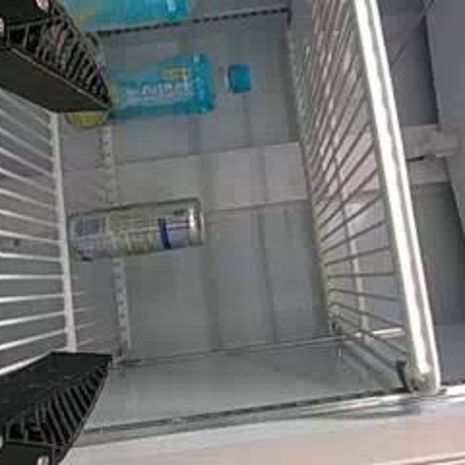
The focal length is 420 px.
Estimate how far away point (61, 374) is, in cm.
15.6
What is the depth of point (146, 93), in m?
0.450
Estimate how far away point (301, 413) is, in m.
0.259
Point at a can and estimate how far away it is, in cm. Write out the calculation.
Location: (144, 227)
Edges: (69, 239), (202, 220)
Apparent span = √((202 − 69)² + (239 − 220)²) = 134 px
Actual span ≈ 13.3 cm
Depth = focal length × actual span ÷ apparent span = 420 × 13.3 ÷ 134 = 41.7 cm
